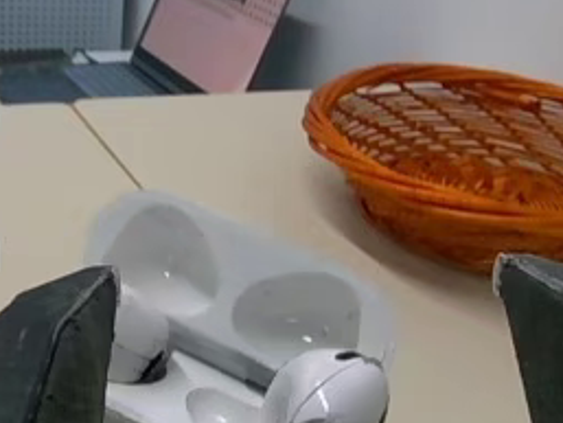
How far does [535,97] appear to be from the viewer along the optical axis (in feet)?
2.38

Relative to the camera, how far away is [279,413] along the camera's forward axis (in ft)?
0.41

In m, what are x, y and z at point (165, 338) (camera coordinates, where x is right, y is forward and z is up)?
(-0.020, 0.149, -0.022)

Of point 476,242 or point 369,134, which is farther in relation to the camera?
point 369,134

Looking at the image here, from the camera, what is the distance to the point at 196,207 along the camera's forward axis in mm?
159

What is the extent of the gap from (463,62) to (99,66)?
1.924 ft

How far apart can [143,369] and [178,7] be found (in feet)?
3.63

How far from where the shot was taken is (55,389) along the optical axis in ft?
0.24

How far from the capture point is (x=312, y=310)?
0.15m

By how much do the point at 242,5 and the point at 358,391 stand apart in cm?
99.2

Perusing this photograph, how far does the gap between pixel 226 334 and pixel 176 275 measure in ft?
0.05

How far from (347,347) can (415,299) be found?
0.40m

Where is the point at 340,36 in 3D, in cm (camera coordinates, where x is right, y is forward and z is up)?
(6.9, 101.1, 20.8)

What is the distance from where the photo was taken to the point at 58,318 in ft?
0.26

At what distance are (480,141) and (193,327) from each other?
60.5 cm

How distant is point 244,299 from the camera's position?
15.3cm

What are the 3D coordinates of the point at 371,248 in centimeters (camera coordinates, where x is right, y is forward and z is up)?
(6.1, 58.8, -2.5)

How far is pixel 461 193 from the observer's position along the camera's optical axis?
0.53 m

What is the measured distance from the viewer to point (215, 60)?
1083 millimetres
